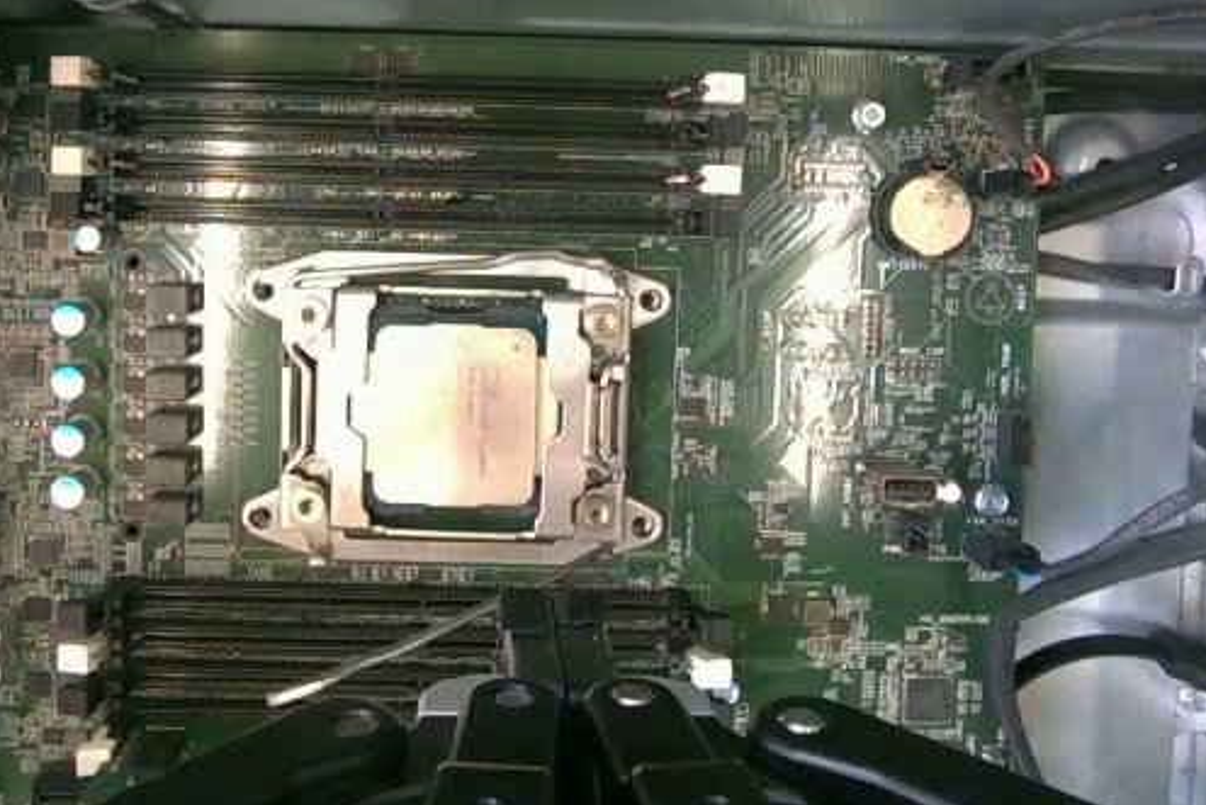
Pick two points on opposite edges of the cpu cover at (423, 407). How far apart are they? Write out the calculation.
Actual size ≈ 8.3 cm
Endpoints: (281, 404), (628, 412)
Size in the image = √((628 − 281)² + (412 − 404)²) = 347 px
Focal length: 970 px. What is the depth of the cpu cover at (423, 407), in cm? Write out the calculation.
Distance from the camera = focal length × actual size / size in the image = 970 × 8.3 / 347 = 23.2 cm
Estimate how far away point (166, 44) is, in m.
0.231
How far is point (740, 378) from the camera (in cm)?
23.7
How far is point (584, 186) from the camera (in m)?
0.232
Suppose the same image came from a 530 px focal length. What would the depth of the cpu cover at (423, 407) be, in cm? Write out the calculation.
Distance from the camera = focal length × actual size / size in the image = 530 × 8.3 / 347 = 12.7 cm
